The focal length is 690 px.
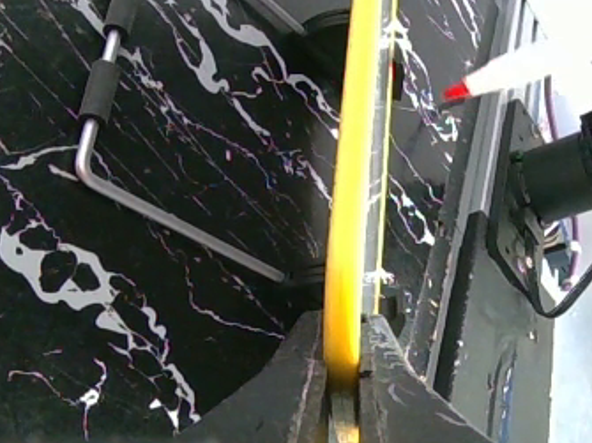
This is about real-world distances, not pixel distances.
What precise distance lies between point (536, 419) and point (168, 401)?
12.14 inches

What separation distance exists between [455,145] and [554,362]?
0.186 meters

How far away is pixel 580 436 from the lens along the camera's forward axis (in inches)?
20.22

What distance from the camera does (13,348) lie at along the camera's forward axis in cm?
21.4

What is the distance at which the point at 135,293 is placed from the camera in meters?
0.253

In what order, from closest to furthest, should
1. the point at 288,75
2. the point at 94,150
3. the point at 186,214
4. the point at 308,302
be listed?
the point at 94,150 < the point at 186,214 < the point at 308,302 < the point at 288,75

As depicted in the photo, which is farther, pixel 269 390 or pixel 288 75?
pixel 288 75

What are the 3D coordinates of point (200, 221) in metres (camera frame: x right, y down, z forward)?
(-0.039, 0.000, 0.289)

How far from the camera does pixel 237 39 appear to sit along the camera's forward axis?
0.346m

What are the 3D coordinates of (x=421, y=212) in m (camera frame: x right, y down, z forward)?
(0.081, -0.005, 0.437)

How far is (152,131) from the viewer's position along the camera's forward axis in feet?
0.934

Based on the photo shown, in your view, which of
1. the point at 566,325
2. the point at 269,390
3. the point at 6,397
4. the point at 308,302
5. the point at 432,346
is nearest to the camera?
the point at 269,390

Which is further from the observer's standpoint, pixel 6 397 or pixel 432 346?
pixel 432 346

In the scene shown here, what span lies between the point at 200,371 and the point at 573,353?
39.7cm

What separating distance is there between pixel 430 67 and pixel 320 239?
0.741ft

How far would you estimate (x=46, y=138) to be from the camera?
0.246 m

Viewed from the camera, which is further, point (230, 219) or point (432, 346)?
point (432, 346)

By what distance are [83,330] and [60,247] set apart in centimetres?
2.9

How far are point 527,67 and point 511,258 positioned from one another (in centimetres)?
34.1

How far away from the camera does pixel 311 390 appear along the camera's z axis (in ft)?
0.340

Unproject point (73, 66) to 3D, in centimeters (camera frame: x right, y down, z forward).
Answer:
(-8.2, -5.8, 26.4)

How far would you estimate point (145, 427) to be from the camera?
23.9 centimetres

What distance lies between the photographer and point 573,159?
517 millimetres
